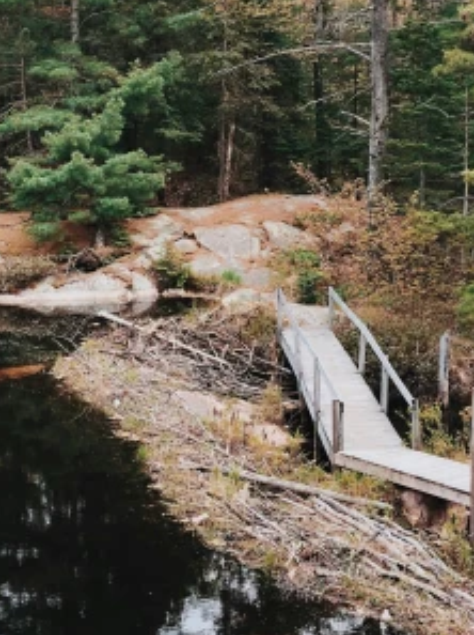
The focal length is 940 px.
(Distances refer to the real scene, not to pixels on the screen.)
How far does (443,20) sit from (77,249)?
11.0m

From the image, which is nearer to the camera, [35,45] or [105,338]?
[105,338]

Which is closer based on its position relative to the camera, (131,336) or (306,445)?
(306,445)

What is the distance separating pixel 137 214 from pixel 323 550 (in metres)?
16.7

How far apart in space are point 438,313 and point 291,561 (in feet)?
25.8

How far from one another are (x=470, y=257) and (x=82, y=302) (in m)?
9.72

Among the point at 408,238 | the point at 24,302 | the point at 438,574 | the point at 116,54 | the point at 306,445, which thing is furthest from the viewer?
the point at 116,54

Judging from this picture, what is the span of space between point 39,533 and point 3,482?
5.18 ft

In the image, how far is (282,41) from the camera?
27.0 m

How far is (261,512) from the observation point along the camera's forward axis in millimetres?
11284

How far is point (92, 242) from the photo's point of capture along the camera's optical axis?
25.3m

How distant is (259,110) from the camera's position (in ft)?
92.6

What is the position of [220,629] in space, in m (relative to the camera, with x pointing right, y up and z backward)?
(-0.18, -2.75, -9.15)

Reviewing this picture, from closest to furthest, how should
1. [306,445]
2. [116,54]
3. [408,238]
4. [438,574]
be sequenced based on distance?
1. [438,574]
2. [306,445]
3. [408,238]
4. [116,54]

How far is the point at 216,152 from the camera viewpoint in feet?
99.7

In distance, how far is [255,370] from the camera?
1733cm

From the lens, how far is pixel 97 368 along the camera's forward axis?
16590 millimetres

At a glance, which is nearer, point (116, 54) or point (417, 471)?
point (417, 471)

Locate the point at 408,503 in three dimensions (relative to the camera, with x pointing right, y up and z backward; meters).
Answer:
(1.86, -1.99, -11.21)

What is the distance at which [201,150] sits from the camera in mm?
31091

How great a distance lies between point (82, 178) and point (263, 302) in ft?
21.2

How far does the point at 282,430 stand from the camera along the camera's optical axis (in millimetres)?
13880

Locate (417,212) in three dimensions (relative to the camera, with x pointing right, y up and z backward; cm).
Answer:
(314, 186, -1682)
